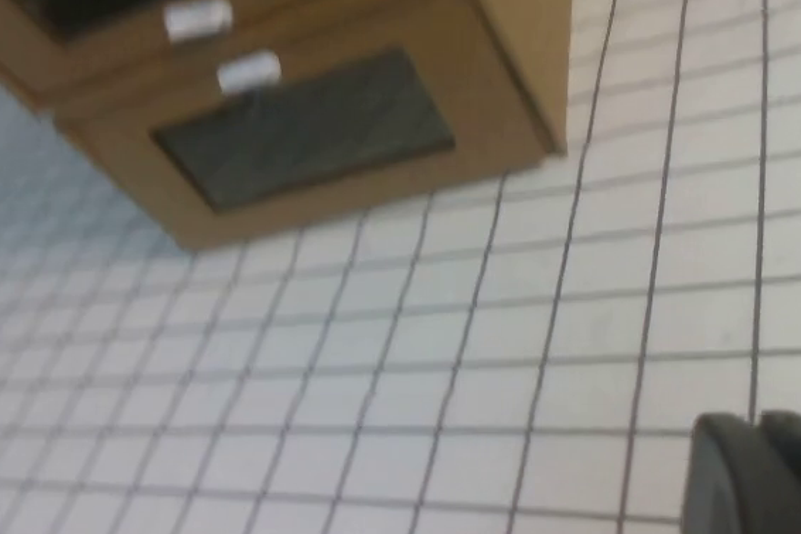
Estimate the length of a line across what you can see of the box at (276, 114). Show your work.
Actual size: about 31.2 cm
Edge pixels: (96, 161), (567, 40)
Apparent size = sqrt((567 - 96)^2 + (161 - 40)^2) = 486 px
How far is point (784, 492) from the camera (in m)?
0.090
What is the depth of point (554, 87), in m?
0.508
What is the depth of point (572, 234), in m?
0.460
